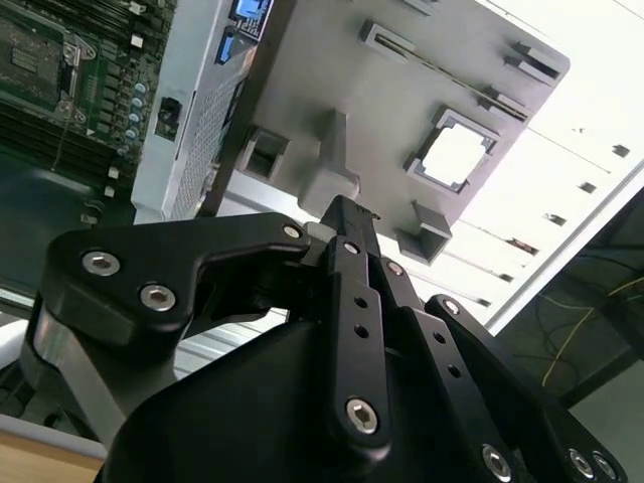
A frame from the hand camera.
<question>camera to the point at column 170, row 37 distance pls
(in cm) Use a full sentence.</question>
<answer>Measured from the camera, the point at column 170, row 37 is 16.5 centimetres away.</answer>
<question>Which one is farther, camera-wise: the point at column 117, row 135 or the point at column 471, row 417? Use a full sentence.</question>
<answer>Depth comparison of the point at column 117, row 135 and the point at column 471, row 417: the farther is the point at column 117, row 135.</answer>
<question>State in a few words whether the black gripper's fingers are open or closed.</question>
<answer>Closed, or nearly so</answer>
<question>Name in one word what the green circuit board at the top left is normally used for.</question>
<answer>Computing</answer>
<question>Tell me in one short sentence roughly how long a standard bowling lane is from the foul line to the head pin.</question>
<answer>A standard bowling lane is about 18 metres (60 feet) from the foul line to the head pin.</answer>
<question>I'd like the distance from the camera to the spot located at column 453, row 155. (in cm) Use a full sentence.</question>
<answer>The distance between the lens and the spot located at column 453, row 155 is 34.0 centimetres.</answer>
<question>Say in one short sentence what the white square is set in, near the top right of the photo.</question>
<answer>The white square is in a grey plastic tray.</answer>
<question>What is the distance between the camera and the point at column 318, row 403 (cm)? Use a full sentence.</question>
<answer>The range from the camera to the point at column 318, row 403 is 6.5 centimetres.</answer>
